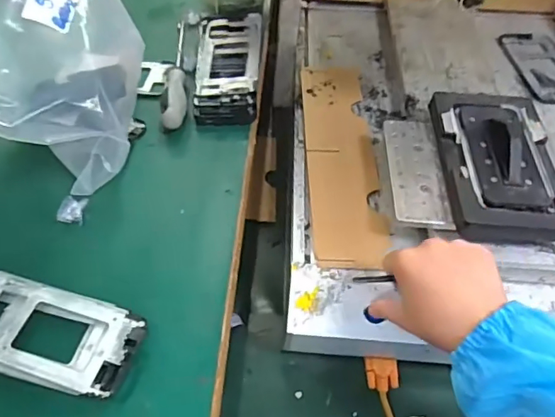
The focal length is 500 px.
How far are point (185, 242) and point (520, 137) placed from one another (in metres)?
0.37

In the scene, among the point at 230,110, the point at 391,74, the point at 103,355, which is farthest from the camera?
the point at 391,74

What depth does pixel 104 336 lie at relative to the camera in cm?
39.5

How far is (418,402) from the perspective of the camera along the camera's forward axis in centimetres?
53.6

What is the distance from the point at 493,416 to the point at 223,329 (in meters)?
0.22

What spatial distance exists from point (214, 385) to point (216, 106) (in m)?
0.33

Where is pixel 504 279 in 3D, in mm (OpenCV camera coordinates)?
(219, 70, 502)

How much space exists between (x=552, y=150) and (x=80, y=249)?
1.647 ft

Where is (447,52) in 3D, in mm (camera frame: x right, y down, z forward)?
(232, -214, 732)

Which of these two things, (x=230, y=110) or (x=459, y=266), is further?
(x=230, y=110)

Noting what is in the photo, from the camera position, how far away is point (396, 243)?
1.735 feet

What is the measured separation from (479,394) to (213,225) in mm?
275

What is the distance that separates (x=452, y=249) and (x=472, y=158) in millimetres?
158

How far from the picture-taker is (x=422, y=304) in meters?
0.41

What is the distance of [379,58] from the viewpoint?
2.485 feet

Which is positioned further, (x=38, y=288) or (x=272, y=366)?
(x=272, y=366)

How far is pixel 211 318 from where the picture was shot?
42.7 centimetres

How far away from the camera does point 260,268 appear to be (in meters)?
0.62

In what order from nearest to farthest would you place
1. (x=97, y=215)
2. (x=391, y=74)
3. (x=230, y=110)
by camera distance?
1. (x=97, y=215)
2. (x=230, y=110)
3. (x=391, y=74)

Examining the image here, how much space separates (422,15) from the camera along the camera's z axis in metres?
0.80

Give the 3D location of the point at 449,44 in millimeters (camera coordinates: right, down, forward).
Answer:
(241, -231, 752)

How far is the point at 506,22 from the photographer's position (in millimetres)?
851

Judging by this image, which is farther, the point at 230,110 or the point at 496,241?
the point at 230,110
